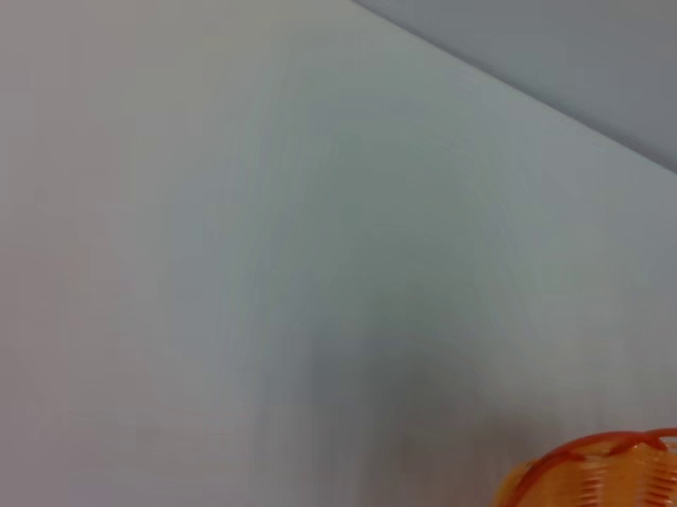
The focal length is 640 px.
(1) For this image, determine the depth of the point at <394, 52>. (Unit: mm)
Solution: 341mm.
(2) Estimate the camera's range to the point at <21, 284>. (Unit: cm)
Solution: 19.0cm.
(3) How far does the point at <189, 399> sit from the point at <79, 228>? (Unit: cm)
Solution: 6.4cm.
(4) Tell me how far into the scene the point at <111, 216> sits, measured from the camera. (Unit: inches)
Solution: 8.4in.
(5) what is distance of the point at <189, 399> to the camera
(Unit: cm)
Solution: 20.2cm.
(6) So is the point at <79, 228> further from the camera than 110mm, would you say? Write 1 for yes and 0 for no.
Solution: 1
